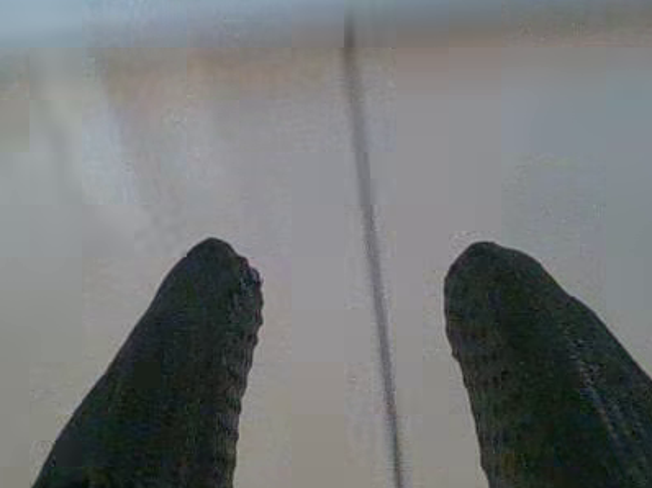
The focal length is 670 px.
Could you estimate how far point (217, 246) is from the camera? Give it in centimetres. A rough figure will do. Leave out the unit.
10
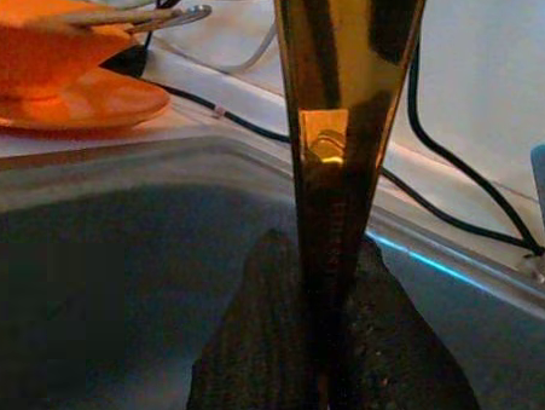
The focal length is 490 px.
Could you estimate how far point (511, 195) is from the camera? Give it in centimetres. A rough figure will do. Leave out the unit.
36
